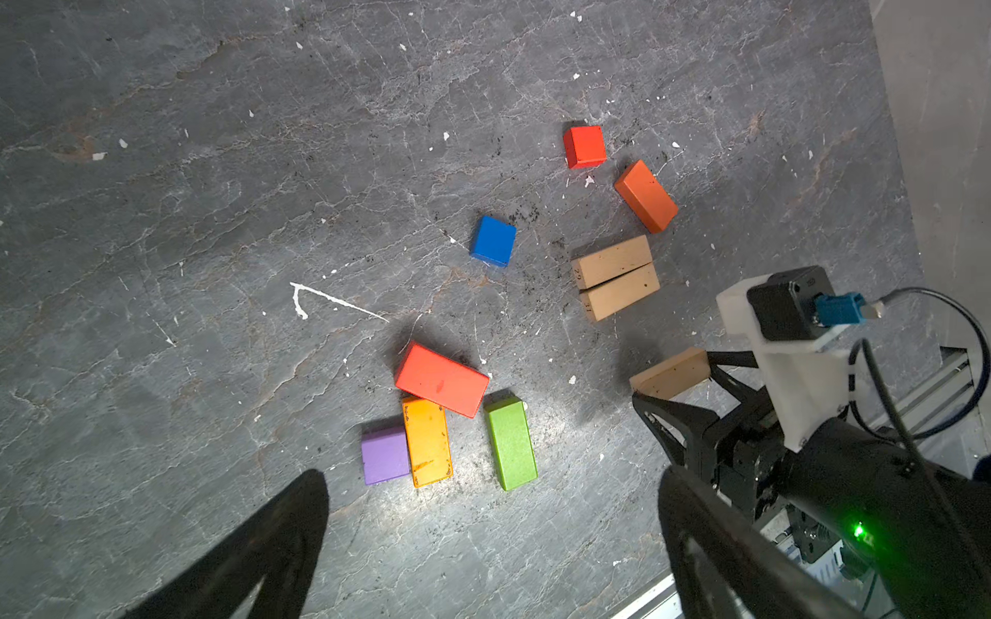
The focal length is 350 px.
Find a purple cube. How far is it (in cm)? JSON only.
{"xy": [383, 445], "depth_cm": 24.3}
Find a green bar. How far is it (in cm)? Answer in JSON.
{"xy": [507, 416], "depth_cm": 27.1}
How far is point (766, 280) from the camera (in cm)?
19.6
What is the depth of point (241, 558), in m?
0.069
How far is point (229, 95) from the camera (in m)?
0.232
